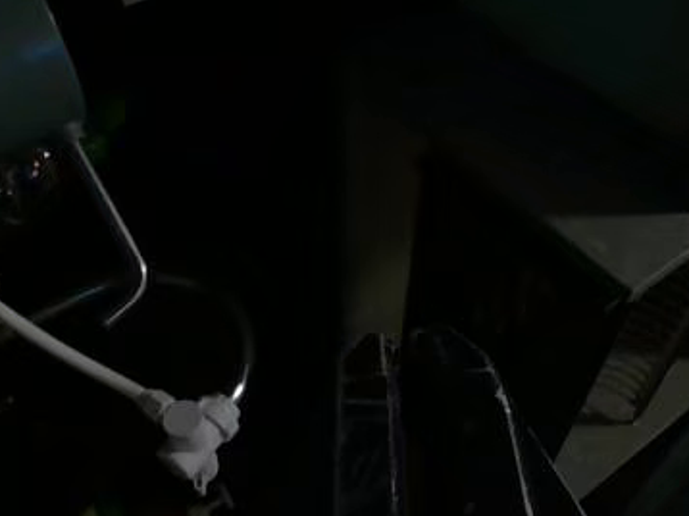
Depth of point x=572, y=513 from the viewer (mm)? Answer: ~71 millimetres.
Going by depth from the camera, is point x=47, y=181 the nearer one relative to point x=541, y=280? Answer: Yes.
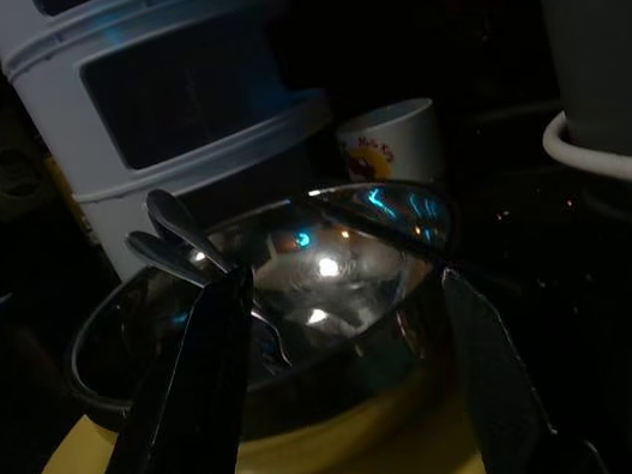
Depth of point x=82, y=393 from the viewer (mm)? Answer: ~158 millimetres.
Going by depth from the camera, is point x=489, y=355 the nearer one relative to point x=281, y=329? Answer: Yes.
